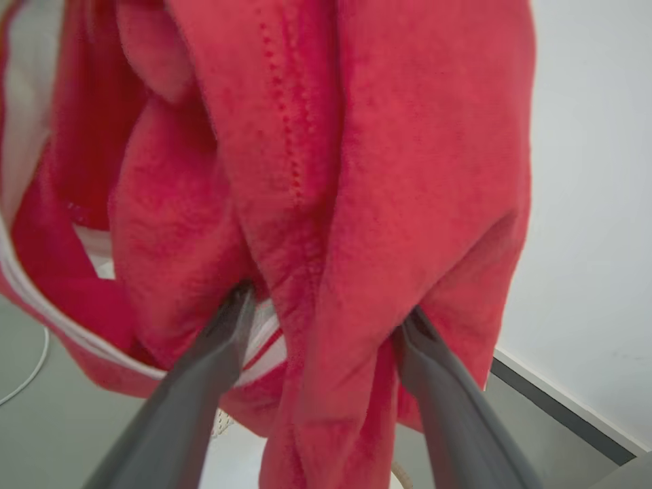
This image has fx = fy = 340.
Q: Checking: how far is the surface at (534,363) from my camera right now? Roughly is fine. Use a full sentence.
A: From the viewpoint of this photo, the surface at (534,363) is 68 centimeters away.
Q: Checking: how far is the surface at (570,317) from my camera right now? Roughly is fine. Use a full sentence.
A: From the viewpoint of this photo, the surface at (570,317) is 62 centimeters away.
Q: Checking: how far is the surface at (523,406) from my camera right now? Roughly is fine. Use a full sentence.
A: From the viewpoint of this photo, the surface at (523,406) is 66 centimeters away.
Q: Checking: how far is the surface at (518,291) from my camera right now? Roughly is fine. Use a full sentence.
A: From the viewpoint of this photo, the surface at (518,291) is 67 centimeters away.
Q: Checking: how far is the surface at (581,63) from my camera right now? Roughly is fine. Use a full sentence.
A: From the viewpoint of this photo, the surface at (581,63) is 52 centimeters away.
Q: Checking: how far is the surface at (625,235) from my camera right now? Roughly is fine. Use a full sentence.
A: From the viewpoint of this photo, the surface at (625,235) is 53 centimeters away.
